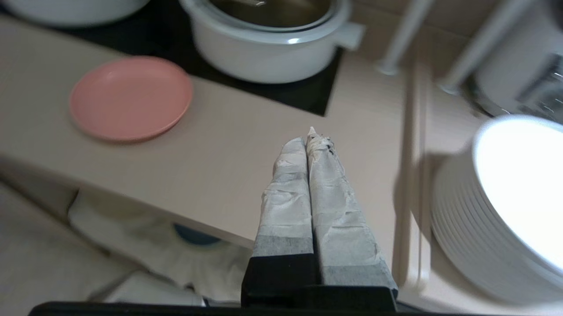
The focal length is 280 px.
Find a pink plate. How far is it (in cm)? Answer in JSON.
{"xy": [132, 95], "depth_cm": 48.8}
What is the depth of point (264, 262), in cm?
7.4
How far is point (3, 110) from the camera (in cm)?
44.3
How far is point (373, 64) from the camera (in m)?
0.617
